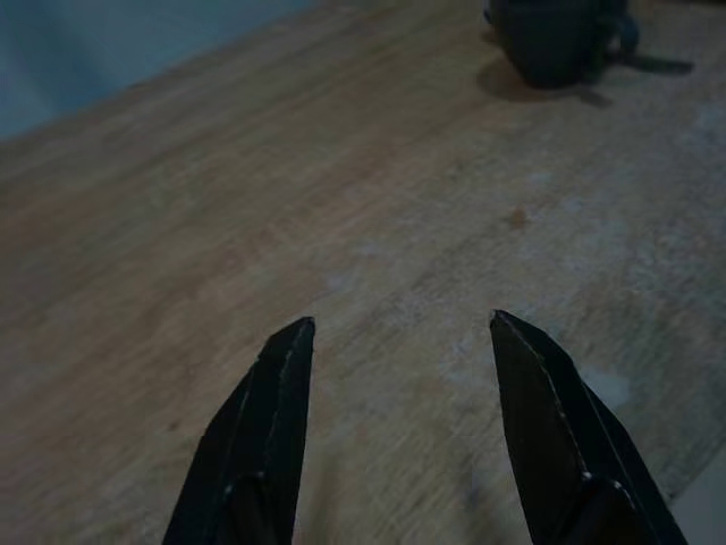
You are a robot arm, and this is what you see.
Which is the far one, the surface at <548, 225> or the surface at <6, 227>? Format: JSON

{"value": "surface at <6, 227>"}

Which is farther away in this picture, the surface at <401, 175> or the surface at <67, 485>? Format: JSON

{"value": "surface at <401, 175>"}

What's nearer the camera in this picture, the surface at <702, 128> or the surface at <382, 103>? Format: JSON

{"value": "surface at <702, 128>"}

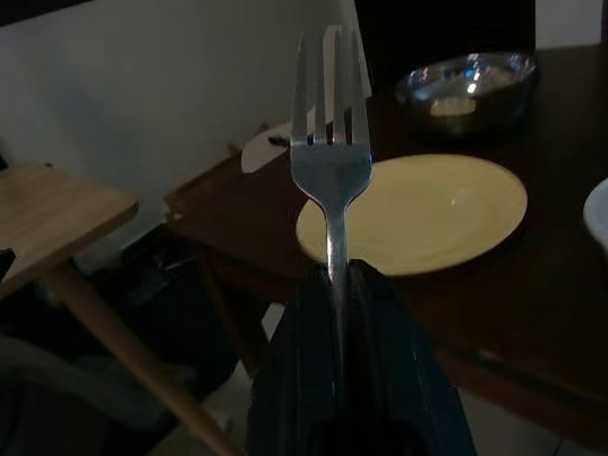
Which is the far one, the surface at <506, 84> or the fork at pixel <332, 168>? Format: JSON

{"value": "surface at <506, 84>"}

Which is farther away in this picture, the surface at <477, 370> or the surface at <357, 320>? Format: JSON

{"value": "surface at <477, 370>"}

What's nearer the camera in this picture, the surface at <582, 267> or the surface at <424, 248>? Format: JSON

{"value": "surface at <582, 267>"}

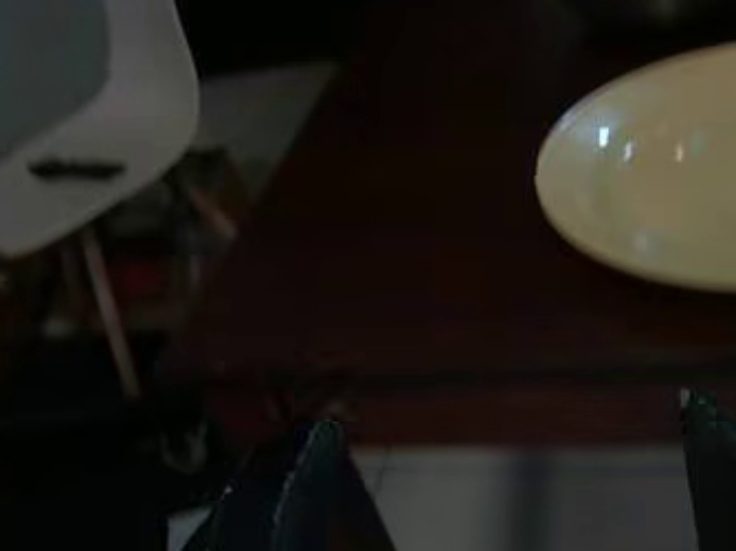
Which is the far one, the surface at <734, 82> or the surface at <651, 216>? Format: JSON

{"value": "surface at <734, 82>"}

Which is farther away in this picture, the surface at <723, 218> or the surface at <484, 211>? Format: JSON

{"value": "surface at <484, 211>"}

